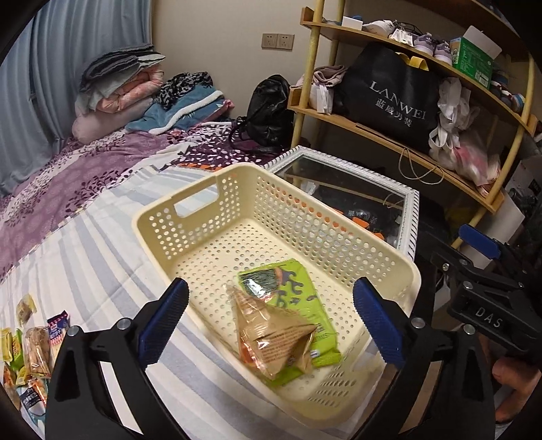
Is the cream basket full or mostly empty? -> It is mostly empty, with just a couple of packets at the bottom.
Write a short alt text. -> A black gripper reaches toward a cream plastic basket holding packets, on a bed beside a cluttered shelf.
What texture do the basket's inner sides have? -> Rows of small perforated holes
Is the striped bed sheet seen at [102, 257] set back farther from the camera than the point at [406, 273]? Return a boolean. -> True
